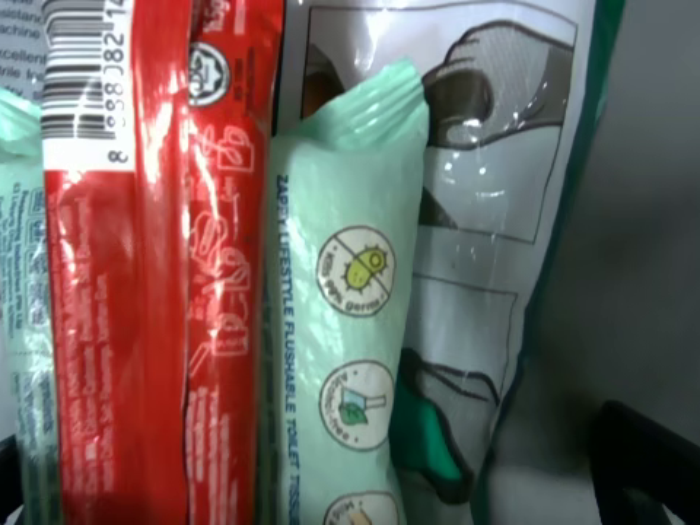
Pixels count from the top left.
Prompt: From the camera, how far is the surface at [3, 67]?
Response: 9.1 cm

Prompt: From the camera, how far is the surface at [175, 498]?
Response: 6.0 cm

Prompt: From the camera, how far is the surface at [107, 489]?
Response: 6.0 cm

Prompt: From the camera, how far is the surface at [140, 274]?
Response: 6.0 cm

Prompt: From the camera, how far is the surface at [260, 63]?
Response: 6.1 cm

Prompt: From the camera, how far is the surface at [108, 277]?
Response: 5.9 cm

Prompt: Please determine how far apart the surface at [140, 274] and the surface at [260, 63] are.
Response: 3.1 cm

